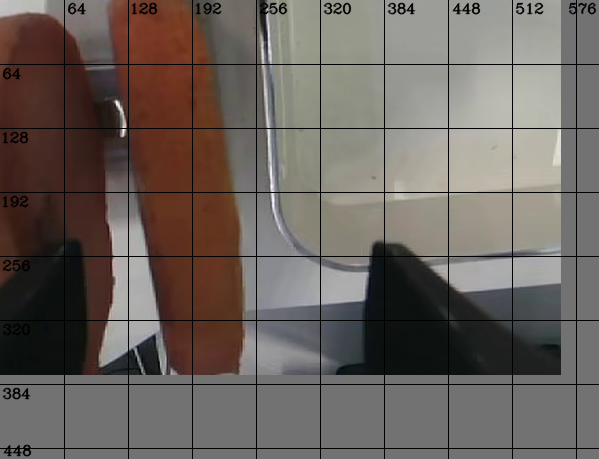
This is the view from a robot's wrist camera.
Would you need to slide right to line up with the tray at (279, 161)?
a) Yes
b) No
a)
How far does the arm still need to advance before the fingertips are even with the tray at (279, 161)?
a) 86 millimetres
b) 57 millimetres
a)
